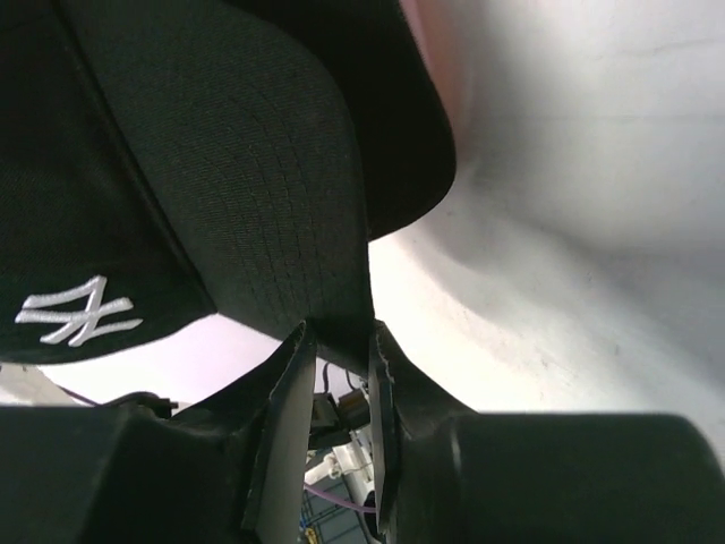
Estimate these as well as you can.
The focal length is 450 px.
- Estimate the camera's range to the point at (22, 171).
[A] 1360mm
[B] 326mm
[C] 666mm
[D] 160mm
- [D]
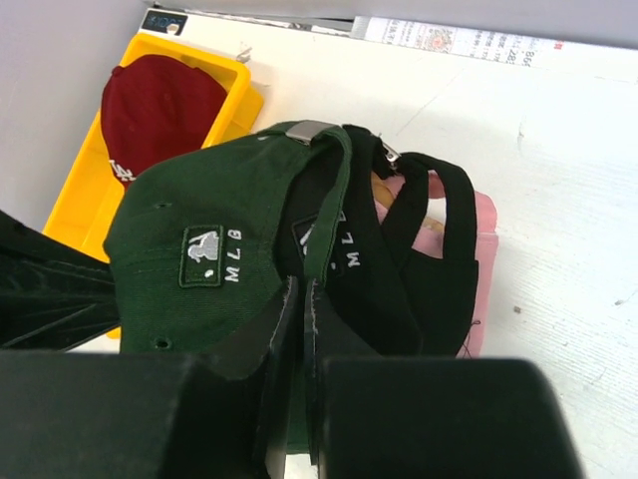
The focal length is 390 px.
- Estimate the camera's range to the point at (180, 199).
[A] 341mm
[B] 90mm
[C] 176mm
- [C]
